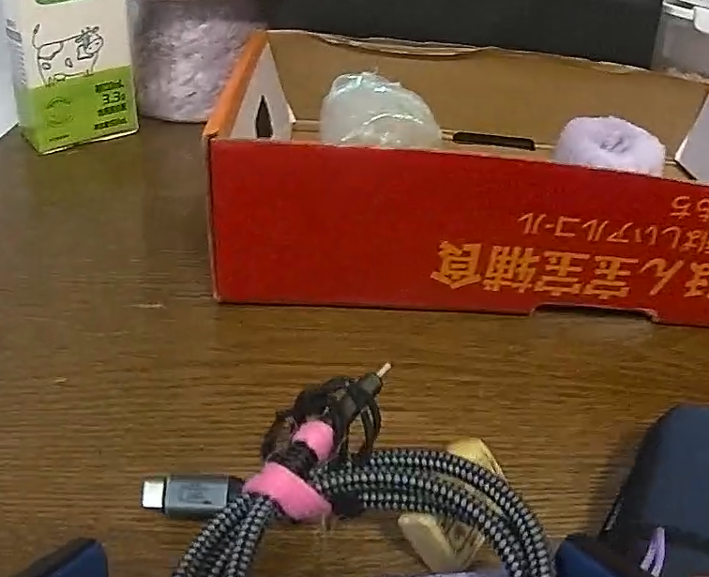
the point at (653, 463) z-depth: 18.2 cm.
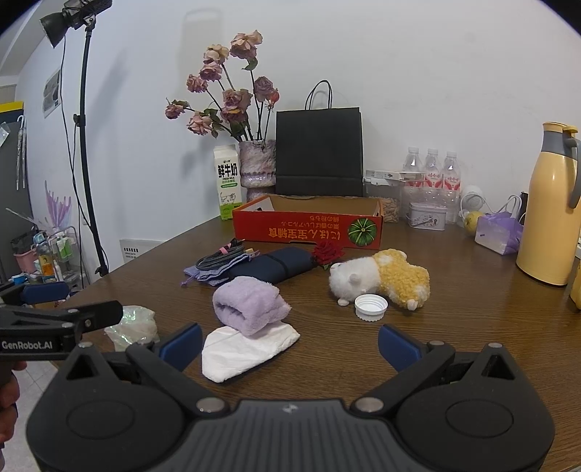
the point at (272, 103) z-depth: 59.5 cm.
